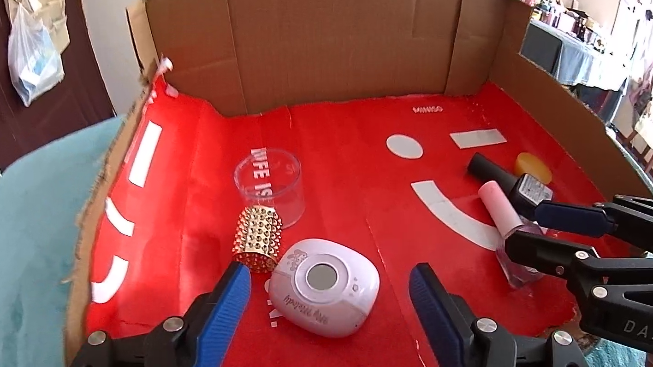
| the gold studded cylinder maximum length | 3.7 cm |
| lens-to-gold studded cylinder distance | 14.2 cm |
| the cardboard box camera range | 22.2 cm |
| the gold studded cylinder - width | 2.5 cm |
